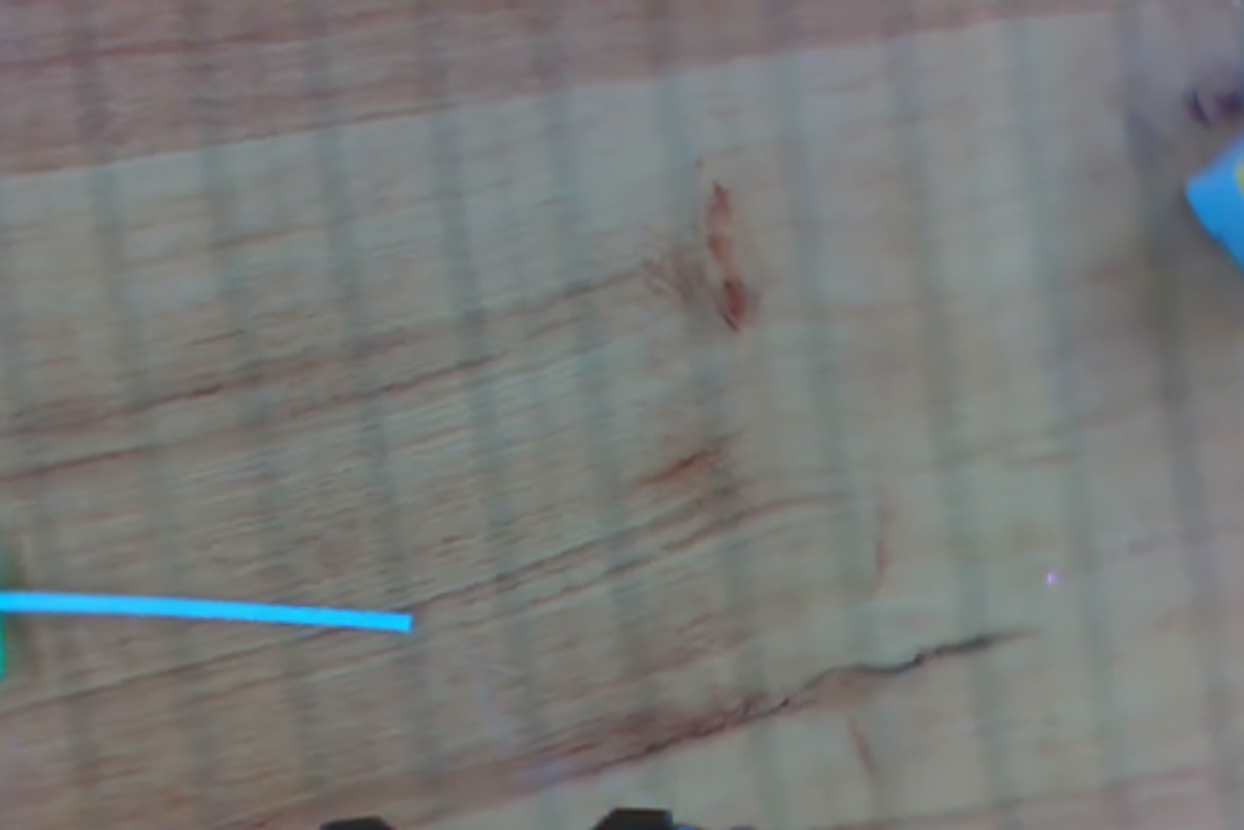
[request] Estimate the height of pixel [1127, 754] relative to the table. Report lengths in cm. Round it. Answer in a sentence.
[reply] It's 0 cm up.
